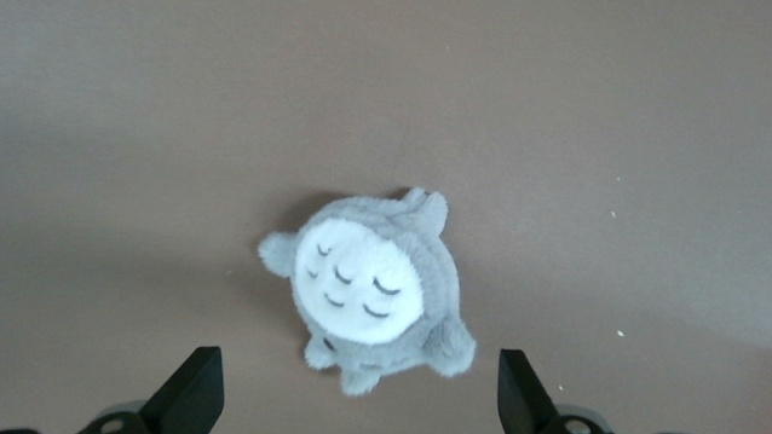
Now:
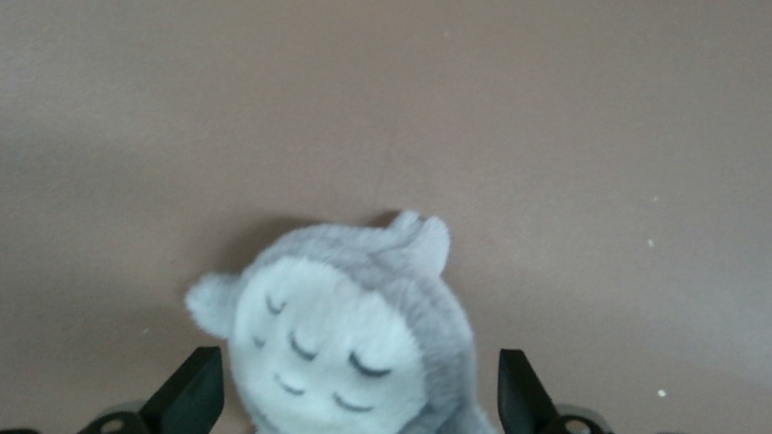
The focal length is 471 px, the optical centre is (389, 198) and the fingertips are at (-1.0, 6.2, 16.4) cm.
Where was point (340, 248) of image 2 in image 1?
[367, 212]
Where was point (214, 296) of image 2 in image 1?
[279, 247]
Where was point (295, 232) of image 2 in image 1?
[336, 202]
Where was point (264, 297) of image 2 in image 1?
[316, 245]
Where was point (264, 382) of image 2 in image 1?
[317, 300]
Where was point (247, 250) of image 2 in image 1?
[300, 215]
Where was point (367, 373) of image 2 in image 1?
[385, 292]
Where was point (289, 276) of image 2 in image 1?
[333, 231]
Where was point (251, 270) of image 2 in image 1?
[305, 227]
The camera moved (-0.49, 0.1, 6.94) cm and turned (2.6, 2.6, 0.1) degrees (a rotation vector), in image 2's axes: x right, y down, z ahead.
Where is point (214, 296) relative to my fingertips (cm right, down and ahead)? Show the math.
In image 1: (279, 247)
Lens distortion: small
Without the rotation = (279, 247) rotated by (-2.6, -2.6, -0.1) degrees = (256, 270)
Parallax in x = 256 − 214 = 42 px
Pixels from centre = 256 − 389 = -133 px
Depth = (focal length × move right − pixels from centre × move ahead) / parallax = (471 × (-0.49) − (-133) × 6.94) / 42 = (-230.79 − (-923.02)) / 42 = 692.23 / 42 = 16.5 cm
Right of the camera = (x − centre x) × depth / focal length = (214 − 389) × 16.5 / 471 = -6.1 cm
Down from the camera = (y − centre y) × depth / focal length = (296 − 198) × 16.5 / 471 = 3.4 cm
Offset = (right, down, depth) − fingertips = (-6.1, 3.4, 16.5) − (-1.0, 6.2, 16.4) = (-5.1, -2.8, 0.1) cm
Would closing now pinch that exact spot? no
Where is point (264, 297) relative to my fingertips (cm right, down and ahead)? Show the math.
In image 1: (316, 245)
Lens distortion: small
Without the rotation = (316, 245) rotated by (-2.6, -2.6, -0.1) degrees = (294, 267)
Parallax in x = 294 − 264 = 30 px
Pixels from centre = 294 − 389 = -95 px
Depth = (focal length × move right − pixels from centre × move ahead) / parallax = (471 × (-0.49) − (-95) × 6.94) / 30 = (-230.79 − (-659.3)) / 30 = 428.51 / 30 = 14.3 cm
Right of the camera = (x − centre x) × depth / focal length = (264 − 389) × 14.3 / 471 = -3.8 cm
Down from the camera = (y − centre y) × depth / focal length = (297 − 198) × 14.3 / 471 = 3.0 cm
Offset = (right, down, depth) − fingertips = (-3.8, 3.0, 14.3) − (-1.0, 6.2, 16.4) = (-2.8, -3.2, -2.1) cm
Would closing now pinch that exact spot? no
